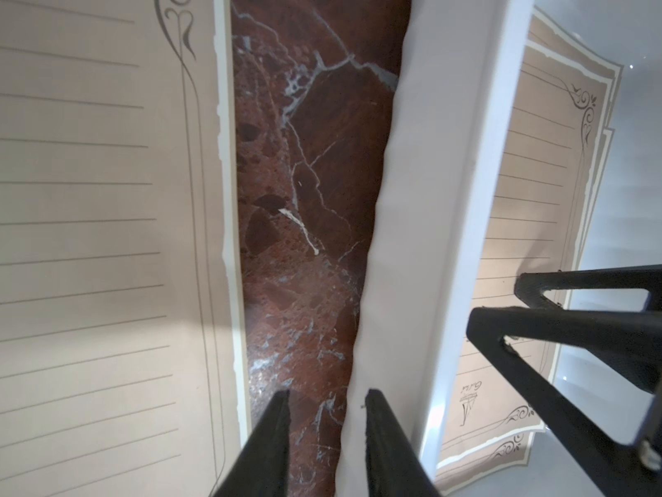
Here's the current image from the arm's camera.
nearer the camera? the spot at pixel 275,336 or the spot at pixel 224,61 the spot at pixel 224,61
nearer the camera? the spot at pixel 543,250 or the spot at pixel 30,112 the spot at pixel 30,112
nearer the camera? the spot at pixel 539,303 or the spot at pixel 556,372 the spot at pixel 539,303
